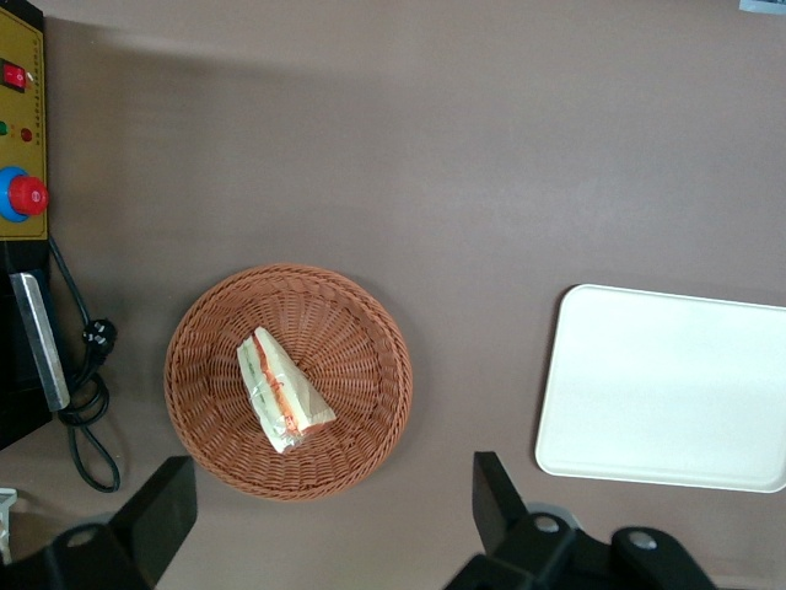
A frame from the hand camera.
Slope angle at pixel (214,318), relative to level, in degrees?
56 deg.
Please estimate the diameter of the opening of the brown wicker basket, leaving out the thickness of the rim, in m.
0.276 m.
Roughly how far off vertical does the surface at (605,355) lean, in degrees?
90 deg.
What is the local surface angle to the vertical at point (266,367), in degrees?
46 deg.
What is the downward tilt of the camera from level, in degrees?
82 deg.
